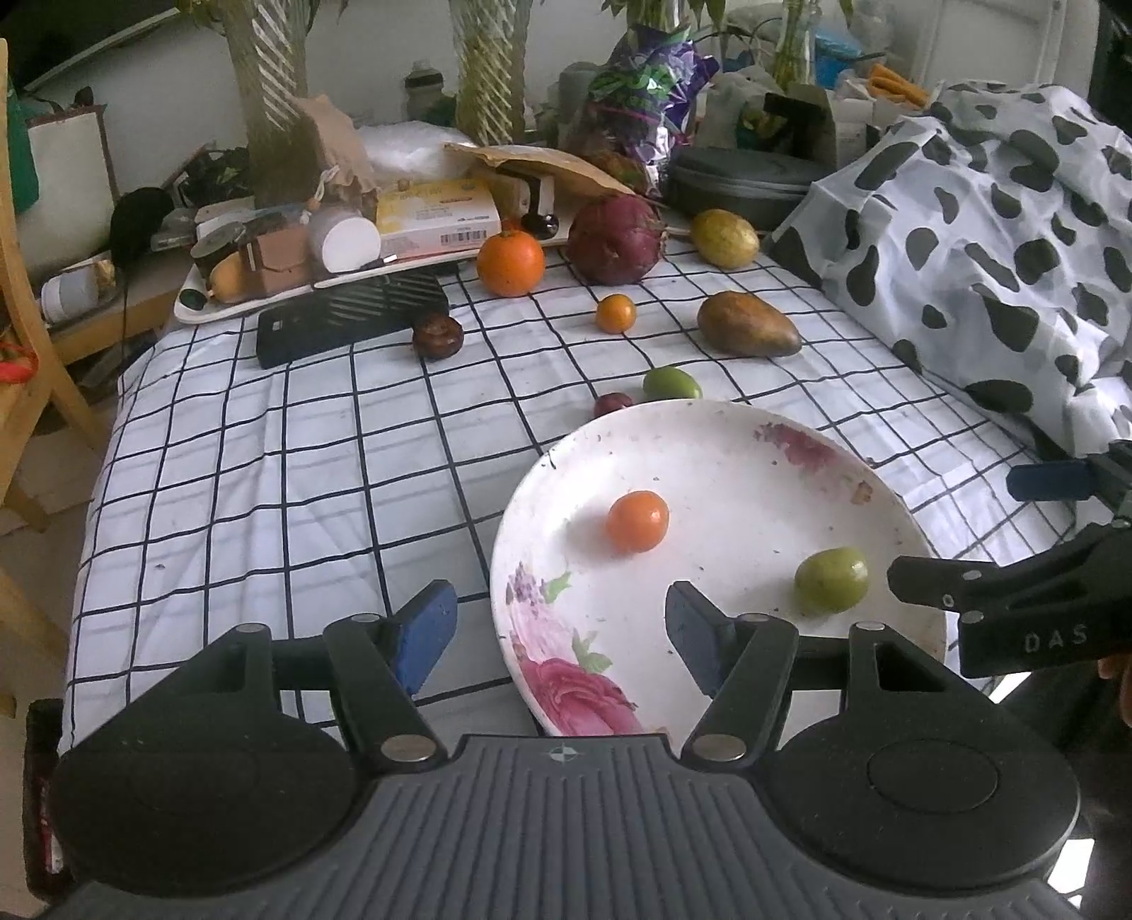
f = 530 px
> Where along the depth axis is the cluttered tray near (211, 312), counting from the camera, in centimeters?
35.8 centimeters
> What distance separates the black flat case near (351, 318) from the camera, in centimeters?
34.6 centimeters
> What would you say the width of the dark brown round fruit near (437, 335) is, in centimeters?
3.3 centimeters
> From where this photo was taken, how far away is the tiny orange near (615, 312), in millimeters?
348 millimeters
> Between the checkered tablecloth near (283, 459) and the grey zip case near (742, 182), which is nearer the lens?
the checkered tablecloth
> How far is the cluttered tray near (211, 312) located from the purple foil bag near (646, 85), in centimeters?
46.3 centimeters
